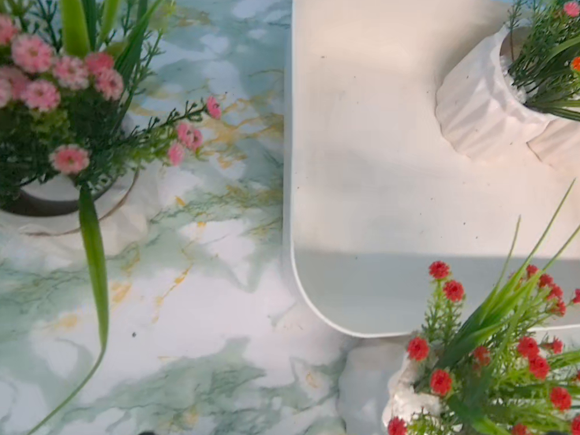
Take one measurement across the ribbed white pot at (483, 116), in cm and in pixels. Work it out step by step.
Physical span ≈ 8.2 cm
Edges: (463, 59), (509, 147)
Apparent span = √((509 - 463)² + (147 - 59)²) = 99 px
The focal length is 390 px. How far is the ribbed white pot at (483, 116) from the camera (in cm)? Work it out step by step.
Depth = focal length × physical span / apparent span = 390 × 8.2 / 99 = 32.3 cm
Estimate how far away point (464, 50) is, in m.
0.368
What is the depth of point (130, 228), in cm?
24.2
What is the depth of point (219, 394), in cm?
26.8
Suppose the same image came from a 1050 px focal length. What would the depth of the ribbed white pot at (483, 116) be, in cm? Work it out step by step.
Depth = focal length × physical span / apparent span = 1050 × 8.2 / 99 = 87.0 cm
